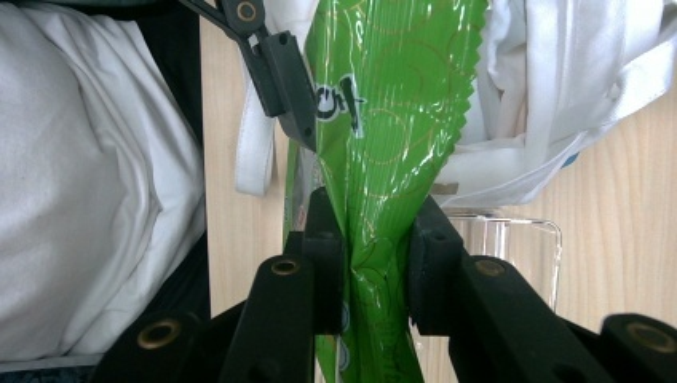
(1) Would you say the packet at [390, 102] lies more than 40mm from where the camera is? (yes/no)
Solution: yes
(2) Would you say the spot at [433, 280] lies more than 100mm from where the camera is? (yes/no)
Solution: no
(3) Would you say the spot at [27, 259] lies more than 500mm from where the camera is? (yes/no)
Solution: no
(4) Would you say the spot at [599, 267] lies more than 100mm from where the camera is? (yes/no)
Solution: yes
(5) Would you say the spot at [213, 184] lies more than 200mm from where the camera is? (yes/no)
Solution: yes
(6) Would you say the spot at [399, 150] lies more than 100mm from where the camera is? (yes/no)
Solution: no
